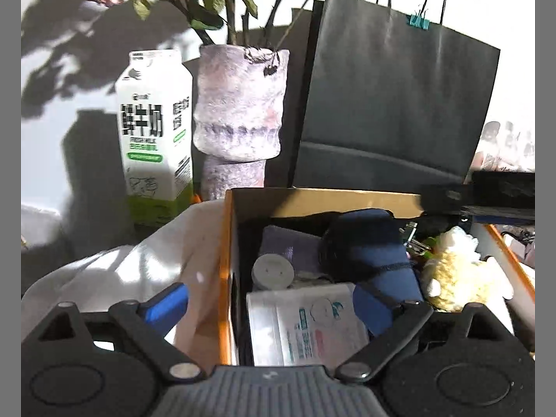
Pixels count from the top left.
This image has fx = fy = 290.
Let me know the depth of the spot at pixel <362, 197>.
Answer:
roughly 31.4cm
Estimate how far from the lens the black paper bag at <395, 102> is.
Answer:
roughly 33.6cm
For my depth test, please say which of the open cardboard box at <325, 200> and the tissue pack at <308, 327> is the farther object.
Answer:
the open cardboard box
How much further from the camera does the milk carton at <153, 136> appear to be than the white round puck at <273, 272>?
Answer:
roughly 4.4cm
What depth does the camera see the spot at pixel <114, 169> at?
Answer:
roughly 53.7cm
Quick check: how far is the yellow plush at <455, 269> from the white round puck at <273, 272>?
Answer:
roughly 17.5cm
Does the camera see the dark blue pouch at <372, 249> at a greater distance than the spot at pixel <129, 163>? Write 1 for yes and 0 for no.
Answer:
0
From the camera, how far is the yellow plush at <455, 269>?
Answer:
roughly 23.3cm
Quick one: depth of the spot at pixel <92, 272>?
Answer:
roughly 22.0cm
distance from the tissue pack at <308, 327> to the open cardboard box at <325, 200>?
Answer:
roughly 15.5cm
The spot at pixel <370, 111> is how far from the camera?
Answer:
roughly 34.5cm
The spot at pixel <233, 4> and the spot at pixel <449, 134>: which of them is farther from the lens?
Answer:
the spot at pixel <449, 134>
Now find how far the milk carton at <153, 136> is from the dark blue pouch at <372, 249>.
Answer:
roughly 26.5cm
